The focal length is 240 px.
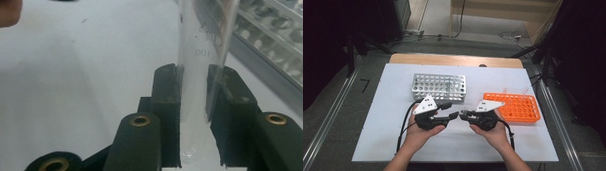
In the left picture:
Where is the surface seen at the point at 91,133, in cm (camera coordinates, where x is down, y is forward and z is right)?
(4.4, 22.5, -5.5)

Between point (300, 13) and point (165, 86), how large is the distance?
0.495 feet

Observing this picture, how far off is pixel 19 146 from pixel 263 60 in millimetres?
254

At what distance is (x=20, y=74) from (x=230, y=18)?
0.282m

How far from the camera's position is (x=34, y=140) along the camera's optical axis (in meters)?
0.231

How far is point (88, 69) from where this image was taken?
0.277 meters

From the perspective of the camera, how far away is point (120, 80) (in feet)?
0.846

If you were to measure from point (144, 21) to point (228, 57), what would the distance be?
12.4 cm

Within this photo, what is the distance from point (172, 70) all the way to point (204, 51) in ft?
0.096

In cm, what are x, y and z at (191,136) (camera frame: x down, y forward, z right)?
(2.2, 9.9, 1.7)

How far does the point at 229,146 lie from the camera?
0.261 feet

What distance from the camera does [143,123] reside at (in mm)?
73

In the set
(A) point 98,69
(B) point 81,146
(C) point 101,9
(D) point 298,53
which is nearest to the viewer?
(D) point 298,53

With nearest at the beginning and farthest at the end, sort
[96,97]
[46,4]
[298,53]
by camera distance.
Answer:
1. [298,53]
2. [96,97]
3. [46,4]

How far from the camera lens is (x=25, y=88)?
0.274m

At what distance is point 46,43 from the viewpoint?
31.6 cm

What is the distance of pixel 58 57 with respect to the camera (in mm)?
298

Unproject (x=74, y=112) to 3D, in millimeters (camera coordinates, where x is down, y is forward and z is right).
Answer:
(27, 242, -75)

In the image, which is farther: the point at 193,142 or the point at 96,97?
the point at 96,97

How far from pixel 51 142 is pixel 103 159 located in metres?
0.175

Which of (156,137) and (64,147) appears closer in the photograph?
(156,137)

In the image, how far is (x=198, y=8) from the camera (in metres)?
0.065

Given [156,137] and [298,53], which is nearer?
[156,137]
